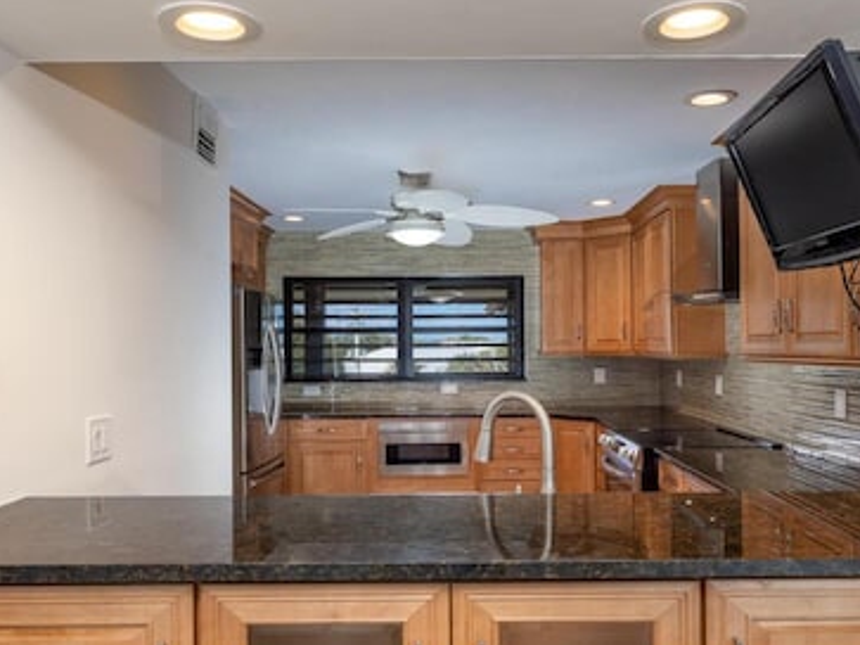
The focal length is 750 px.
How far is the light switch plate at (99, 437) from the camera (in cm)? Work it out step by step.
Edges: (99, 415), (99, 465)
Real size ≈ 13.1 cm
Apparent size = 465 - 415 = 50 px
Depth = focal length · real size / apparent size = 750 · 13.1 / 50 = 196.5 cm
